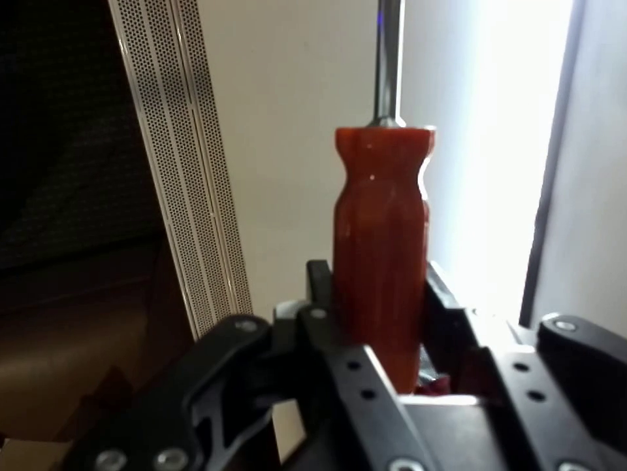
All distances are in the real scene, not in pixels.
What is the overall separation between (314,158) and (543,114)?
10.41 inches

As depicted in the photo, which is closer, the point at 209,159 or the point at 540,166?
the point at 540,166

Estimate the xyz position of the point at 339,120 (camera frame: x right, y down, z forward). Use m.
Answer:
(0.028, -0.125, 0.523)

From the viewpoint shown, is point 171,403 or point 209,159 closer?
point 171,403

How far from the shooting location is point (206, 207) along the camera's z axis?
0.71m

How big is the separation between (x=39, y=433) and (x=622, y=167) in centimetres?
117.5

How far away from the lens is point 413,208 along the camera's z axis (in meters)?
0.14

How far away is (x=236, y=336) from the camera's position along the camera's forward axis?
0.11 metres

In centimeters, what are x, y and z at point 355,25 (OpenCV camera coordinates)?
(4.1, -20.9, 48.1)

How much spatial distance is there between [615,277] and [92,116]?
3.771ft

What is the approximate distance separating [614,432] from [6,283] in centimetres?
139.7

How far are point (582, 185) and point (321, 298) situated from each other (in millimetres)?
488

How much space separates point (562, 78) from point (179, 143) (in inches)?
18.39

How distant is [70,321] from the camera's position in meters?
1.00

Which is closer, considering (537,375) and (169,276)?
(537,375)

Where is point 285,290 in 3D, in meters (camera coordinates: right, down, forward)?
(-0.037, 0.070, 0.610)

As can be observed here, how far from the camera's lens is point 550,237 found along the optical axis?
604 mm

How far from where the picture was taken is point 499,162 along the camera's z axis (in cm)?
58.2

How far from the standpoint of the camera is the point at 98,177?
1253 millimetres

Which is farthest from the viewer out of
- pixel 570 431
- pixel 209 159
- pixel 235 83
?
pixel 209 159

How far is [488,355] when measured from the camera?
102 mm

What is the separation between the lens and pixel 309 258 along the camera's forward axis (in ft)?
1.96

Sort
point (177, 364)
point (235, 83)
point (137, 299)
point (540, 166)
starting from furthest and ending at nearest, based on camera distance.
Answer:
point (137, 299) → point (540, 166) → point (235, 83) → point (177, 364)
